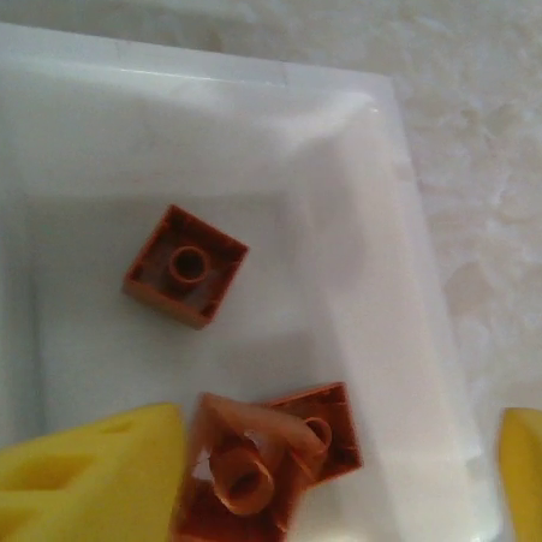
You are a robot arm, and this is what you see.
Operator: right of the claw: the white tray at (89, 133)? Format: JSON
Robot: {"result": false}
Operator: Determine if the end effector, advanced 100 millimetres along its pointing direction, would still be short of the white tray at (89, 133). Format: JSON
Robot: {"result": false}
